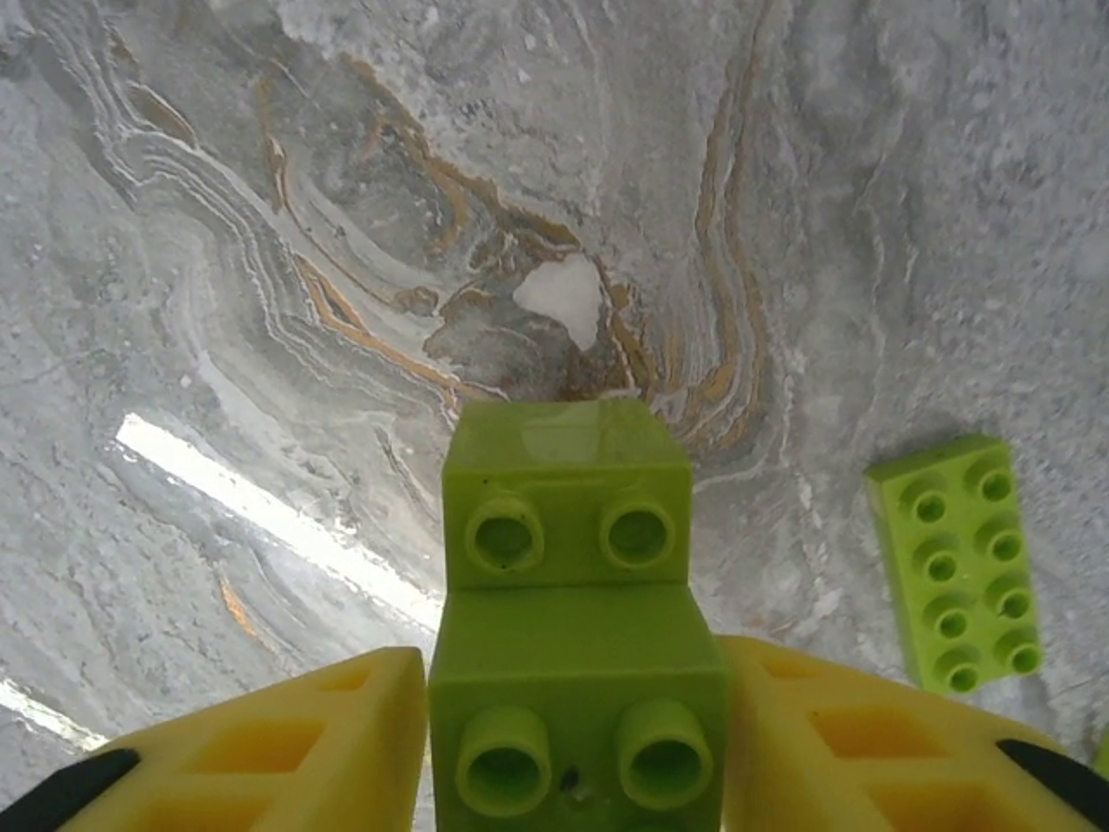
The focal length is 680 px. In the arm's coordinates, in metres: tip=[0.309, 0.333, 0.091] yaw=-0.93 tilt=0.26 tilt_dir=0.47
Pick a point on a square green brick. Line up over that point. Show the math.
Square green brick: at (579, 697)
Going straight down, the gripper lands at: (564, 673)
Error right in the picture ≈ 0.000 m
Error up in the picture ≈ 0.007 m (measured parallel to the ground, though from here the point appears below the landing spot)
Picture right, in the arm's axes = (cos(yaw), sin(yaw)) = (cos(-0.93), sin(-0.93)) = (0.598, -0.802)
Picture up, in the arm's axes = (-sin(yaw), cos(yaw)) = (0.802, 0.598)
Move = error right × picture right + error up × picture up = 0.000 × (0.598, -0.802) + 0.007 × (0.802, 0.598) = (0.006, 0.004) m
Goal = tip + move = (0.309, 0.333) + (0.006, 0.004) = (0.315, 0.337) m
Length of the move = √(0.006² + 0.004²) = 0.007 m
Lined up before the move (within 0.02 m)? 0.007 < 0.02, so yes
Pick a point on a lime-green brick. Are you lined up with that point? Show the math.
Lime-green brick: at (945, 507)
Going straight down, the gripper lands at: (564, 673)
Error right in the picture ≈ 0.093 m
Error up in the picture ≈ -0.001 m
Picture right, in the arm's axes = (cos(yaw), sin(yaw)) = (cos(-0.93), sin(-0.93)) = (0.598, -0.802)
Picture up, in the arm's axes = (-sin(yaw), cos(yaw)) = (0.802, 0.598)
Move = error right × picture right + error up × picture up = 0.093 × (0.598, -0.802) + (-0.001) × (0.802, 0.598) = (0.055, -0.075) m
Goal = tip + move = (0.309, 0.333) + (0.055, -0.075) = (0.364, 0.258) m
Length of the move = √(0.055² + (-0.075)²) = 0.093 m
Lined up (within 0.02 m)? 0.093 ≥ 0.02, so no
